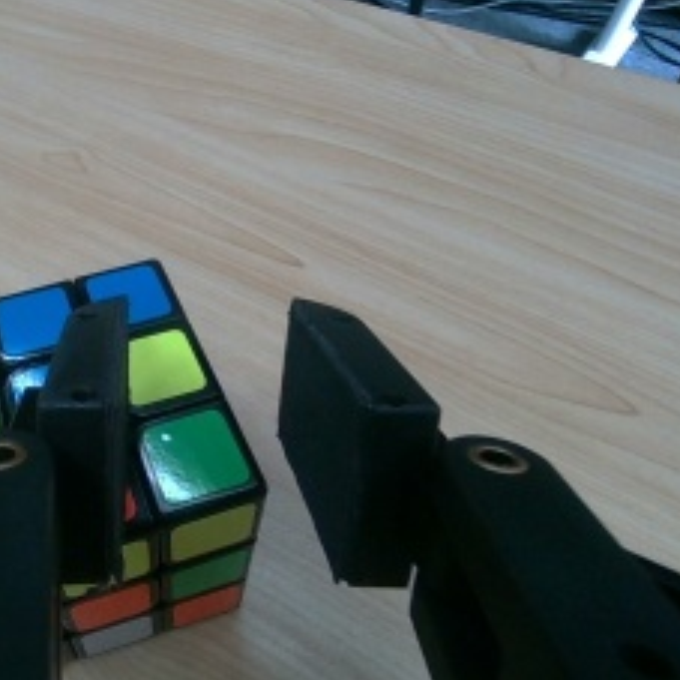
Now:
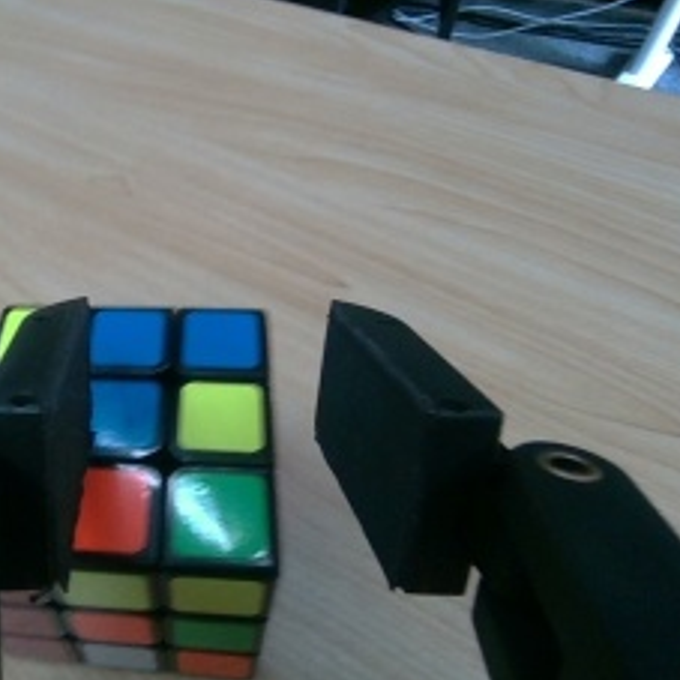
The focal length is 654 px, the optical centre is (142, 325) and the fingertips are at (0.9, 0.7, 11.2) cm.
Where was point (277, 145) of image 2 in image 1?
[235, 120]
